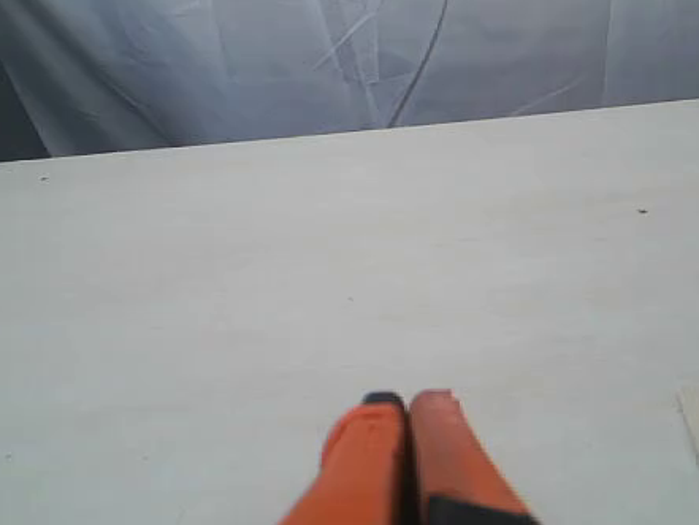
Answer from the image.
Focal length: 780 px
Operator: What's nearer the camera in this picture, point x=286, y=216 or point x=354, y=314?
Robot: Point x=354, y=314.
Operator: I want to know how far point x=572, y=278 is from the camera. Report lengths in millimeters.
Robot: 473 millimetres.
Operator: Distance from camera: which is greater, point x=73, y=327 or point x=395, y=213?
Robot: Point x=395, y=213.
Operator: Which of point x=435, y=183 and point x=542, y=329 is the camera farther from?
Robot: Point x=435, y=183.
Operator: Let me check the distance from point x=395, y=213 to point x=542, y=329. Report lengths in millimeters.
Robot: 165 millimetres.
